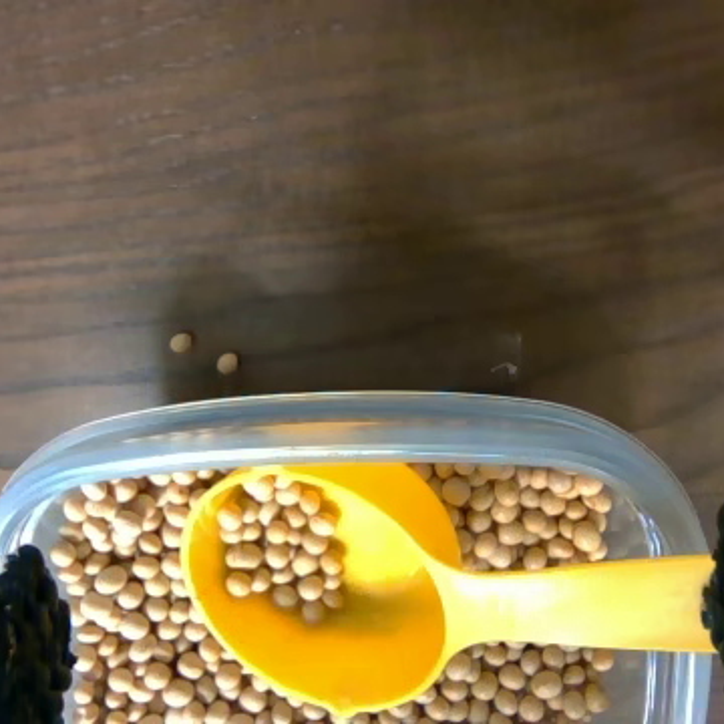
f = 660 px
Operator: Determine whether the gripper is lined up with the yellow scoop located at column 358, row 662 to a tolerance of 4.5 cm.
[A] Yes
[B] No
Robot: [B]
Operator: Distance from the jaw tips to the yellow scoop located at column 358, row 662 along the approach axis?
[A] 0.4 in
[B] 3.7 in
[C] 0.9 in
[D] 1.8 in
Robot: [D]
